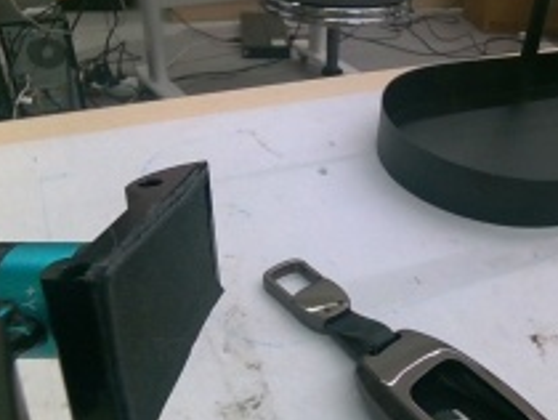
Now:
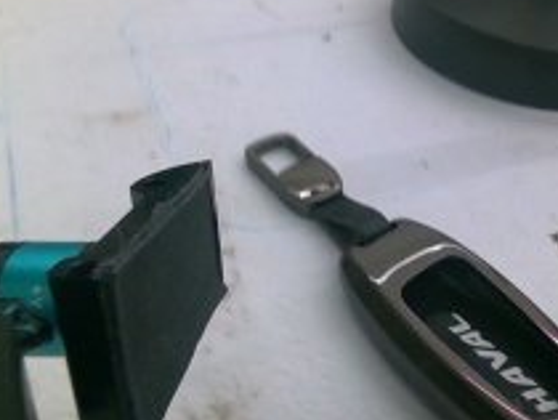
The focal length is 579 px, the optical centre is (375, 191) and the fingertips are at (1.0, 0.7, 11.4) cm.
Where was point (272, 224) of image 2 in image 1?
[292, 339]
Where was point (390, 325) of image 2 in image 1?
out of view
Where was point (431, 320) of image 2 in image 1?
[436, 416]
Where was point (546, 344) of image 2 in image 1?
out of view
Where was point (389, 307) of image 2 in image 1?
[401, 405]
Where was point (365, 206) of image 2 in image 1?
[372, 320]
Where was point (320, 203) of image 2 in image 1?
[332, 319]
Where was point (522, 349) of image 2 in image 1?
out of view
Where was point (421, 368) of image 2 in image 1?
out of view
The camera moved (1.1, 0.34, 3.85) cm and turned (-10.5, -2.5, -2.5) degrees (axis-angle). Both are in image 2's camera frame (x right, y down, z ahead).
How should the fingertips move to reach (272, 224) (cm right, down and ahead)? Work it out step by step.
In image 1: (292, 339)
Lens distortion: small
Without the rotation = (292, 339) rotated by (10.5, 2.5, 2.5) degrees = (316, 226)
Shift in x = 316 - 272 = 44 px
Pixels from centre = 316 - 375 = -59 px
Depth = (focal length * move right - pixels from centre * move ahead) / shift = (579 * 1.1 - (-59) * 3.85) / 44 = (636.9 - (-227.15)) / 44 = 864.05 / 44 = 19.6 cm
Right of the camera = (x - centre x) * depth / focal length = (272 - 375) * 19.6 / 579 = -3.5 cm
Down from the camera = (y - centre y) * depth / focal length = (224 - 191) * 19.6 / 579 = 1.1 cm
Offset = (right, down, depth) - fingertips = (-3.5, 1.1, 19.6) - (1.0, 0.7, 11.4) = (-4.5, 0.4, 8.2) cm
Would closing now pinch that exact spot? no
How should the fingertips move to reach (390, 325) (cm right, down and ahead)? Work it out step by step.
In image 1: out of view, so can't triangulate
Depth by eye: about 16.0 cm
Right of the camera = (x - centre x) * depth / focal length = (390 - 375) * 16.0 / 579 = 0.4 cm
Down from the camera = (y - centre y) * depth / focal length = (325 - 191) * 16.0 / 579 = 3.7 cm
Offset = (right, down, depth) - fingertips = (0.4, 3.7, 16.0) - (1.0, 0.7, 11.4) = (-0.6, 3.0, 4.6) cm
Would closing now pinch that exact spot? no
